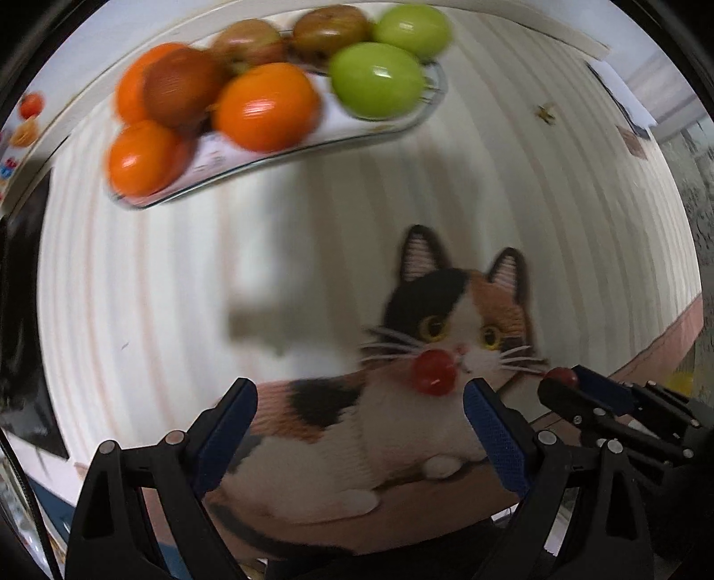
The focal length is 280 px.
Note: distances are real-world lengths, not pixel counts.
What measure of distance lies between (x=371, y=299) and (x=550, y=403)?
0.12m

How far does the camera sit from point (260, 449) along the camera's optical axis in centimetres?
15.0

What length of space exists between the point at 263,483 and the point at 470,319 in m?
0.17

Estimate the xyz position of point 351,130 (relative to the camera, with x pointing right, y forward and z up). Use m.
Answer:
(-0.005, 0.151, 0.112)

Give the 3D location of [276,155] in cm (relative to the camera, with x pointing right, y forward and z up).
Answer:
(-5.2, 14.8, 9.2)

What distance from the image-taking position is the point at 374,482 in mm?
150

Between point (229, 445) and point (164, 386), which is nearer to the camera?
point (229, 445)

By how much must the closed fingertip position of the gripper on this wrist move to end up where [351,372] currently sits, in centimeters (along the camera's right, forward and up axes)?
(-0.4, 2.4, -0.5)

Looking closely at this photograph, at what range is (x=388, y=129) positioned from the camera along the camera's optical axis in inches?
5.69

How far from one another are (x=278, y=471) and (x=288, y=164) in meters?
0.20

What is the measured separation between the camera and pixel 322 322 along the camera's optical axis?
0.16m

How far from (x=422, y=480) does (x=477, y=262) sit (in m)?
0.15

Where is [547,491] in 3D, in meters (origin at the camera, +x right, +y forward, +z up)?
(0.042, 0.039, -0.042)

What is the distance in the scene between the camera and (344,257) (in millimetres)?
159

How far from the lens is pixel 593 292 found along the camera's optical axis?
0.533 feet

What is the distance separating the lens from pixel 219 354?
0.15 meters

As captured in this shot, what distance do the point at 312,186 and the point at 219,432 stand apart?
0.15 metres

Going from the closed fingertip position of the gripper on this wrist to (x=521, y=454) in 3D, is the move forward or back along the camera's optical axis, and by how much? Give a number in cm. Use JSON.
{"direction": "back", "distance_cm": 7.2}

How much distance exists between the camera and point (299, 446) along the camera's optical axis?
0.15 metres

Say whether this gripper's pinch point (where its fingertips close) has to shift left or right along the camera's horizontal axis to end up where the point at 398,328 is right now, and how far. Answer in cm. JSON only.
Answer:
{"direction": "right", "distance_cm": 2.3}

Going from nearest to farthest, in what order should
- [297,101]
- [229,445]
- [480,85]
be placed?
[229,445], [297,101], [480,85]

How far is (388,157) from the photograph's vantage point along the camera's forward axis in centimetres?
16.3

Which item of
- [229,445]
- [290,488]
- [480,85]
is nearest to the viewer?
[229,445]

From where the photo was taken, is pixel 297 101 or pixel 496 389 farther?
pixel 496 389

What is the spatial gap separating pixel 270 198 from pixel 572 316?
0.759 feet

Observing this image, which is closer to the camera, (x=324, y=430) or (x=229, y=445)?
(x=229, y=445)

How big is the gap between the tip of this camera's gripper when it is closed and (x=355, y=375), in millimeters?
25
